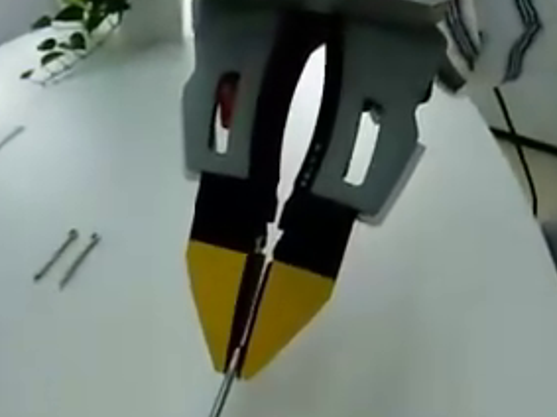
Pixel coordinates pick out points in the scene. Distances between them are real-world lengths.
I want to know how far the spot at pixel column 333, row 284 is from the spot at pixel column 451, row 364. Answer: 13.1 centimetres.
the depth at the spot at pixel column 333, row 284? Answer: 12.8 centimetres.
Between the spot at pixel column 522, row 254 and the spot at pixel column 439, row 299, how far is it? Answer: 10.3 centimetres.
